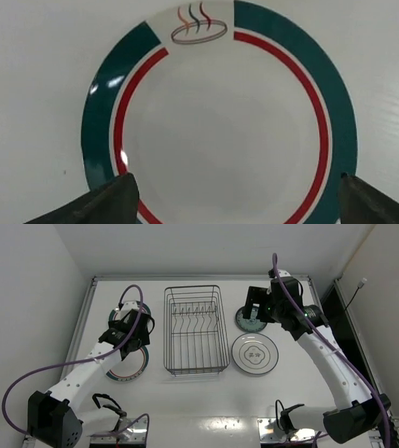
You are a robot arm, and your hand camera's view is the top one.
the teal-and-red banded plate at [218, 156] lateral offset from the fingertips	Left 0.7 inches.
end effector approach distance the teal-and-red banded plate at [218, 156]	4.1 inches.
